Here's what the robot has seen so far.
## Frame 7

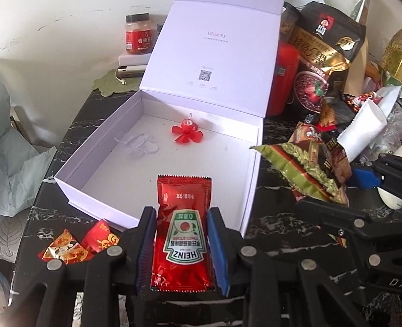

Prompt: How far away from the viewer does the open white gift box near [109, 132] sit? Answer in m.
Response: 0.284 meters

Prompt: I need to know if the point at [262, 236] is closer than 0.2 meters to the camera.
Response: no

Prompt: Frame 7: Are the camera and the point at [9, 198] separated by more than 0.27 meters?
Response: yes

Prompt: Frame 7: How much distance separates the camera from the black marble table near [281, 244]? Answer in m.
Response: 0.234 meters

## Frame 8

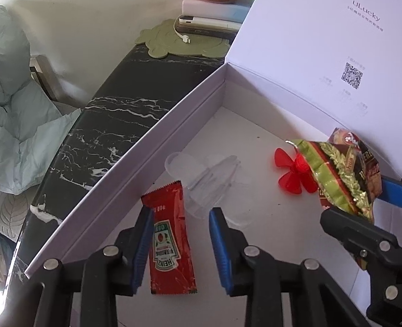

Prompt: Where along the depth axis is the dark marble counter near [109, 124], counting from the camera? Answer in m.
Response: 0.195 meters

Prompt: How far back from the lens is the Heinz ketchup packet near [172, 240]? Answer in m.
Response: 0.122 meters

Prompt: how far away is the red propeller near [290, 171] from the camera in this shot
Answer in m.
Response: 0.174 meters

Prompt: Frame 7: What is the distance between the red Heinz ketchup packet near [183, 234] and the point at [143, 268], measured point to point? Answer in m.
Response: 0.037 meters

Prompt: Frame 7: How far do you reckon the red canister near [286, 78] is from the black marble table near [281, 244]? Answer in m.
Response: 0.296 meters

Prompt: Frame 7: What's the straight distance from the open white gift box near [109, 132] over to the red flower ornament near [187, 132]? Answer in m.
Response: 0.128 meters

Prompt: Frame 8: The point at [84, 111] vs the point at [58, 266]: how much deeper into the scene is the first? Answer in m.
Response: 0.145 meters

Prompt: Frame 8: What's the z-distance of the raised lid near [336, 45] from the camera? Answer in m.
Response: 0.130 meters

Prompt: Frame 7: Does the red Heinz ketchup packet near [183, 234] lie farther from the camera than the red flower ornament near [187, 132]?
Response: no

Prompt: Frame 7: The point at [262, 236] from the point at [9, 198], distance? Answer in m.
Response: 0.699 meters

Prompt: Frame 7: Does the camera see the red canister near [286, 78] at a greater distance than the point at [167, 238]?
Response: yes

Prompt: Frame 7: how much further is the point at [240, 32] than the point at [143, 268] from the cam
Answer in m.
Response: 0.230 meters

